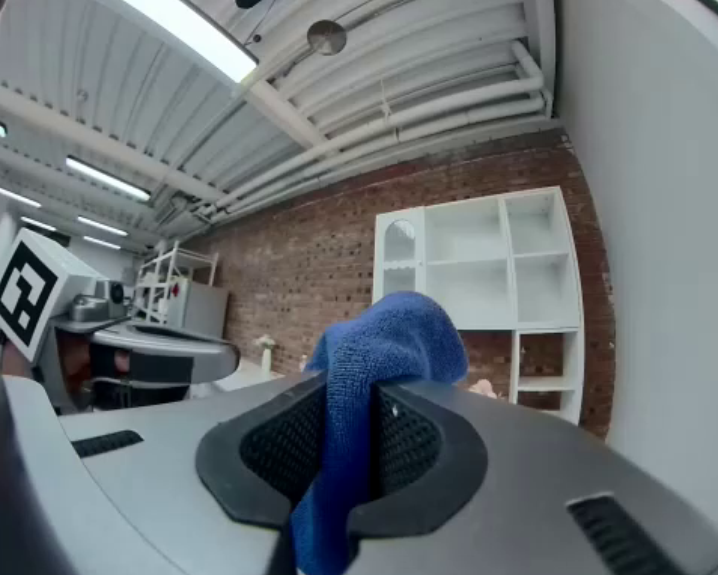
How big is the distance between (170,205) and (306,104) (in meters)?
2.883

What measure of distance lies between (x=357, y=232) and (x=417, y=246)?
723mm

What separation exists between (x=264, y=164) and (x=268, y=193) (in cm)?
43.5

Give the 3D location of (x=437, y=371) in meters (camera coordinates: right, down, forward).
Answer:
(0.040, 0.044, 0.114)

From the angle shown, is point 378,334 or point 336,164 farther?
point 336,164

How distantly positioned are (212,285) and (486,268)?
10.757 feet

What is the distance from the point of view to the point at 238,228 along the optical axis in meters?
2.822

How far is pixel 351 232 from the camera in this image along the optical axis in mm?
1787

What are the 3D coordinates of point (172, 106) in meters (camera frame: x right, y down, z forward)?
(-1.704, -1.600, 1.288)

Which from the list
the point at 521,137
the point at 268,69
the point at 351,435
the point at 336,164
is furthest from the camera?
the point at 336,164

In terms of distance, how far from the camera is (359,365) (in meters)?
0.092

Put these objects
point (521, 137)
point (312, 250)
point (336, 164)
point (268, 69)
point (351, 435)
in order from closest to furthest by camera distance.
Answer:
1. point (351, 435)
2. point (268, 69)
3. point (521, 137)
4. point (336, 164)
5. point (312, 250)

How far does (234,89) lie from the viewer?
3.500 ft

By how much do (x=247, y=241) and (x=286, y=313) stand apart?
124.8 centimetres

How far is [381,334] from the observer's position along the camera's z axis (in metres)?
0.102

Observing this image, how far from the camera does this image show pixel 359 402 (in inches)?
3.67

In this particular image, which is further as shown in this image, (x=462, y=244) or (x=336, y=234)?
(x=336, y=234)

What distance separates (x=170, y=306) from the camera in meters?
2.215

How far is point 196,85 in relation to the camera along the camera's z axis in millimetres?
1138

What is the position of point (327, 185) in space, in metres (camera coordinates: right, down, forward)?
(-0.302, -0.976, 2.031)

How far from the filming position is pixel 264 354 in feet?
6.362

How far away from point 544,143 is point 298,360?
244.6 cm

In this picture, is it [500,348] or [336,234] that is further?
[336,234]
